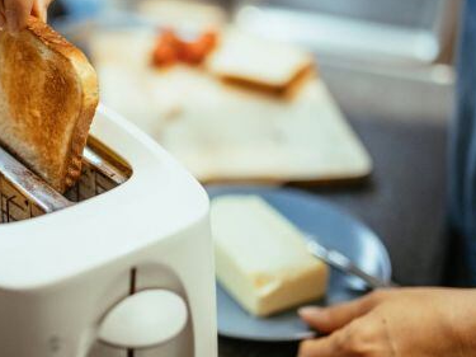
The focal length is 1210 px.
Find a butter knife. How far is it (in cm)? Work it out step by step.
Position in the image: (345, 264)
Edges: (307, 244), (394, 286)
Size in pixels = √((394 - 307)² + (286 - 244)²) = 97 px
Physical size ≈ 7.5 cm
Depth = focal length × physical size / size in pixels = 1210 × 7.5 / 97 = 93.6 cm
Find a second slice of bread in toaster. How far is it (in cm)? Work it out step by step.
Position in the image: (39, 101)
Edges: (28, 19), (61, 192)
Size in pixels = √((61 - 28)² + (192 - 19)²) = 176 px
Physical size ≈ 11.7 cm
Depth = focal length × physical size / size in pixels = 1210 × 11.7 / 176 = 80.4 cm
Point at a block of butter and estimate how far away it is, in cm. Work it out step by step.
Position in the image: (263, 257)
Edges: (213, 200), (302, 303)
Size in pixels = √((302 - 213)² + (303 - 200)²) = 136 px
Physical size ≈ 10.3 cm
Depth = focal length × physical size / size in pixels = 1210 × 10.3 / 136 = 91.6 cm
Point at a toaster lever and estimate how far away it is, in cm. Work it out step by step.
Position in the image: (144, 319)
Edges: (98, 334), (185, 306)
Size in pixels = √((185 - 98)² + (334 - 306)²) = 91 px
Physical size ≈ 5.4 cm
Depth = focal length × physical size / size in pixels = 1210 × 5.4 / 91 = 71.8 cm
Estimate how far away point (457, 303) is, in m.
0.82
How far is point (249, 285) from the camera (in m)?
0.90
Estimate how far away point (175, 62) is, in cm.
134.0
